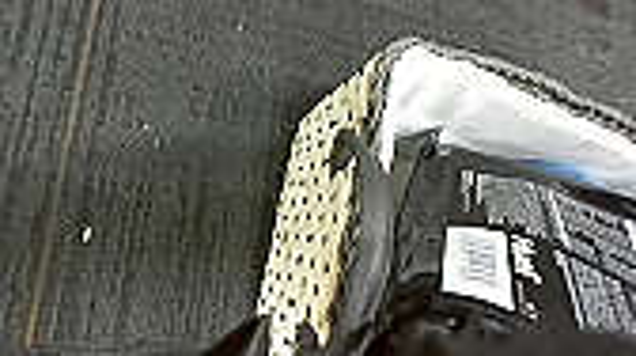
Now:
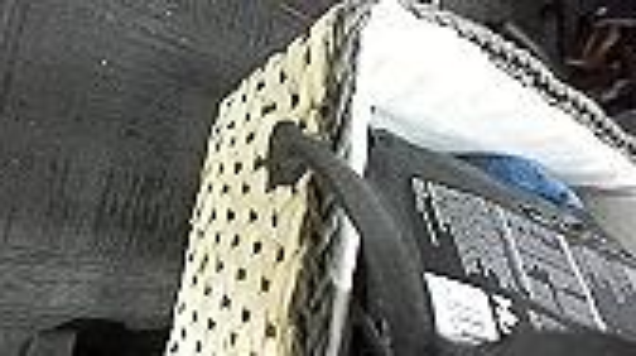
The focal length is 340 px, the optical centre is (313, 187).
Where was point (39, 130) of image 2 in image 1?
[189, 164]
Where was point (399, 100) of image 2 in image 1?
[437, 117]
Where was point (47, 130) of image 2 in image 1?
[193, 164]
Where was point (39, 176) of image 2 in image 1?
[189, 194]
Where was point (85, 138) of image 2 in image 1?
[215, 167]
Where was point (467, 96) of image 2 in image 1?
[492, 107]
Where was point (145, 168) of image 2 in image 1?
[253, 187]
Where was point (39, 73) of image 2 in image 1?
[188, 128]
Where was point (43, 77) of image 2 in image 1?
[190, 130]
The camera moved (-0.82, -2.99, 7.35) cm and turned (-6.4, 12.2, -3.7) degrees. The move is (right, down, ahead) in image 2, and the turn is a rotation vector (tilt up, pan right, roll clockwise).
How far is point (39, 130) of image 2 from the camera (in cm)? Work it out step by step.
Same point in image 1: (189, 164)
Lens distortion: small
Without the rotation = (189, 164) rotated by (6.4, -12.2, 3.7) degrees = (99, 109)
Parallax in x = 99 − 39 = 60 px
Pixels from centre = 99 − 313 = -214 px
Depth = (focal length × move right − pixels from centre × move ahead) ÷ parallax = (340 × (-0.82) − (-214) × 7.35) ÷ 60 = (-278.8 − (-1572.9)) ÷ 60 = 1294.1 ÷ 60 = 21.6 cm
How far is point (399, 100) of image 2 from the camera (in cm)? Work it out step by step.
Same point in image 1: (437, 117)
Lens distortion: small
Without the rotation = (437, 117) rotated by (6.4, -12.2, 3.7) degrees = (367, 87)
Parallax in x = 367 − 399 = -32 px
Pixels from centre = 367 − 313 = 54 px
Depth = (focal length × move right − pixels from centre × move ahead) ÷ parallax = (340 × (-0.82) − 54 × 7.35) ÷ (-32) = (-278.8 − 396.9) ÷ (-32) = -675.7 ÷ (-32) = 21.1 cm
